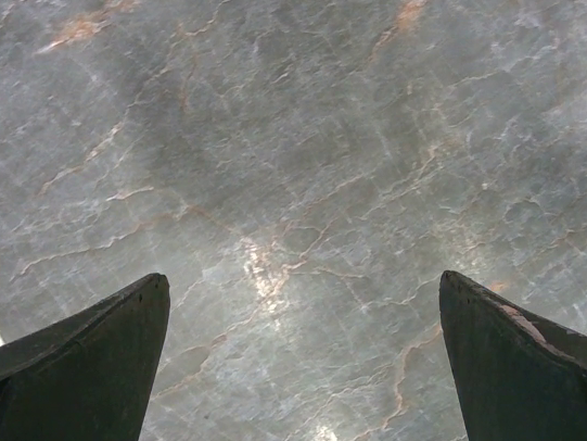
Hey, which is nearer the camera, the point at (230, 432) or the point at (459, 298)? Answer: the point at (459, 298)
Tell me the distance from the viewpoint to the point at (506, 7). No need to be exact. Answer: 10 inches
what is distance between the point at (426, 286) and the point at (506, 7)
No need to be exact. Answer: 6 inches
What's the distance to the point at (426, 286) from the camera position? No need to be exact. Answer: 11 inches
